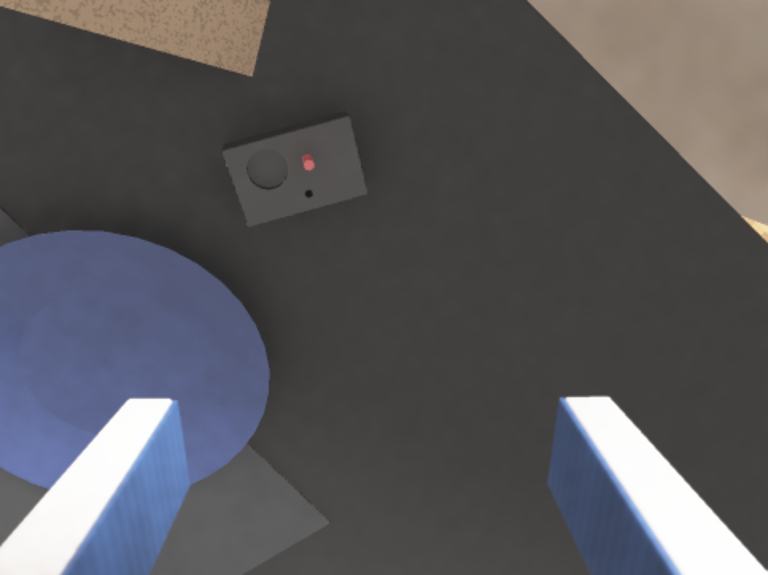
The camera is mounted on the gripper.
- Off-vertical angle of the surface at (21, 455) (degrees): 66
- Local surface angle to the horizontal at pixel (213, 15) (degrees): 37
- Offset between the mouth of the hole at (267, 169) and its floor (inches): 0.2
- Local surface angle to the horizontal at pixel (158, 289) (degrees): 21
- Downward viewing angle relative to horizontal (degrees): 63
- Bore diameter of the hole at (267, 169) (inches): 1.0
